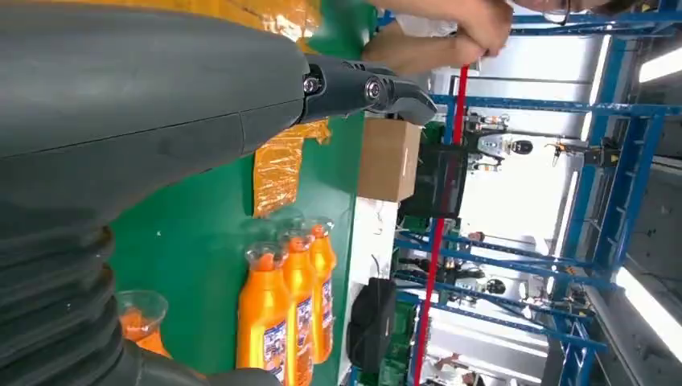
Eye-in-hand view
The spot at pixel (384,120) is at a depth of 84.1 cm.
